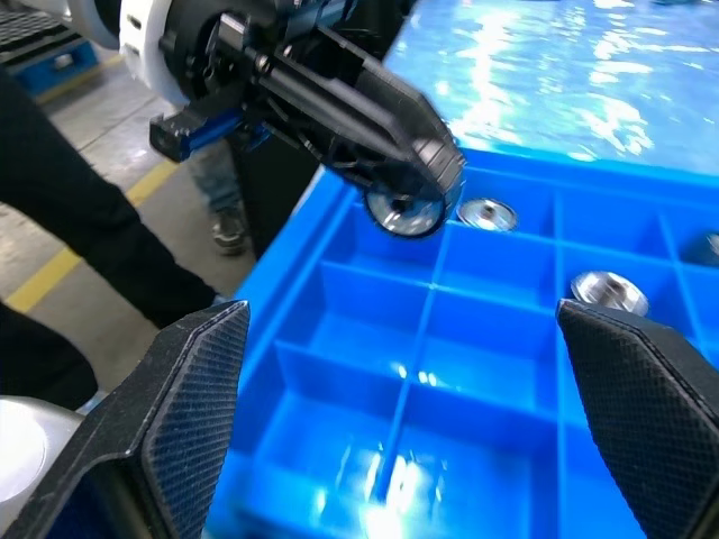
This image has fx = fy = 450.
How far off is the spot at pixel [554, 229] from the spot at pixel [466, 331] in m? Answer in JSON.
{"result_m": 0.080}

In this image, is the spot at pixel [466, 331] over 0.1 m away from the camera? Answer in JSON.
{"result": true}

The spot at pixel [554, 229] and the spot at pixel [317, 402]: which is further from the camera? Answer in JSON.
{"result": "spot at pixel [554, 229]"}

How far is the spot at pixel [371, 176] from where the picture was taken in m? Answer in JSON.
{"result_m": 0.163}

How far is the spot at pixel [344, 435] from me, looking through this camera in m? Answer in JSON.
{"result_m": 0.187}

